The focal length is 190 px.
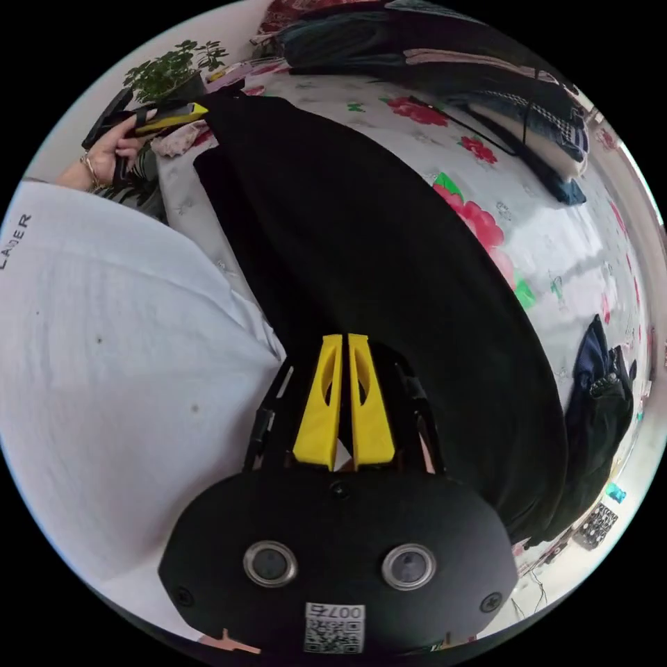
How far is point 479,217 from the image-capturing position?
21.0 cm

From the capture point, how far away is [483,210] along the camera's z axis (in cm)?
20.8

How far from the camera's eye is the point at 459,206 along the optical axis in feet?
0.699
